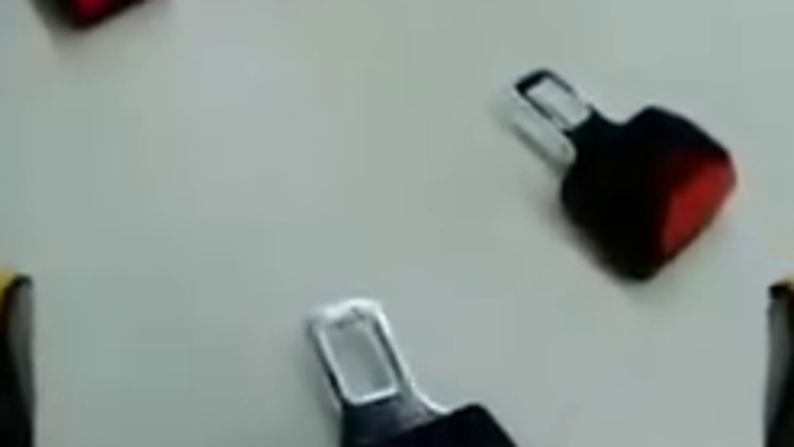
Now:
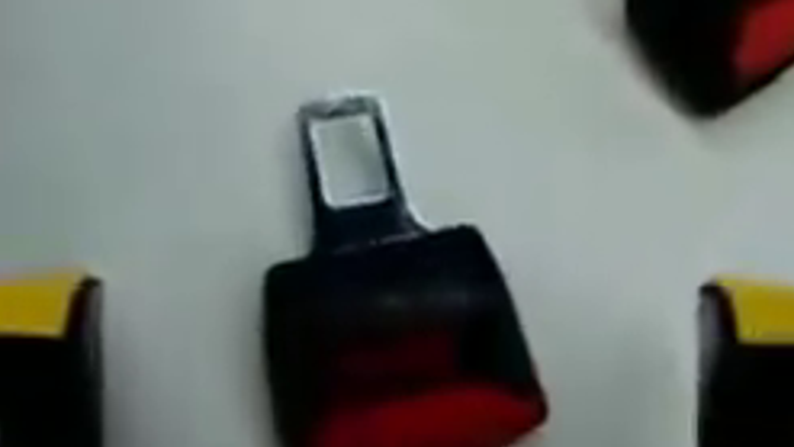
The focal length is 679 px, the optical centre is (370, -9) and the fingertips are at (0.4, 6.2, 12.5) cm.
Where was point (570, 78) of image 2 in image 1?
[520, 262]
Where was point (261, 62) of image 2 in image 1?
[255, 275]
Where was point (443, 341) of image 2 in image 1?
out of view
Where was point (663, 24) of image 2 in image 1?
[597, 211]
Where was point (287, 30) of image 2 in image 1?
[271, 243]
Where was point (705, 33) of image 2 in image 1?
[636, 218]
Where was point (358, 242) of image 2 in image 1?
[382, 431]
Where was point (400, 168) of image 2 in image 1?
[402, 364]
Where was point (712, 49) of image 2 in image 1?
[642, 231]
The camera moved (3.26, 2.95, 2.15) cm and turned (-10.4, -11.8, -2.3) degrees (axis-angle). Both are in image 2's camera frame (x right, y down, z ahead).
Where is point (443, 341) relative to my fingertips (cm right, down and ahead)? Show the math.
Match in image 1: out of view, so can't triangulate
Depth ≈ 10.8 cm
Right of the camera ≈ 1.3 cm
Down from the camera ≈ 6.2 cm
Offset = (right, down, depth) − fingertips = (1.3, 6.2, 10.8) − (0.4, 6.2, 12.5) = (0.9, 0.0, -1.7) cm
Would closing now pinch that exact spot? yes
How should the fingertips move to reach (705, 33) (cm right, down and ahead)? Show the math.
Match in image 1: (636, 218)
Lens distortion: too large to triangulate
Depth ≈ 15.7 cm
Right of the camera ≈ 8.5 cm
Down from the camera ≈ 1.1 cm
Offset = (right, down, depth) − fingertips = (8.5, 1.1, 15.7) − (0.4, 6.2, 12.5) = (8.1, -5.1, 3.2) cm
Would closing now pinch that exact spot? no
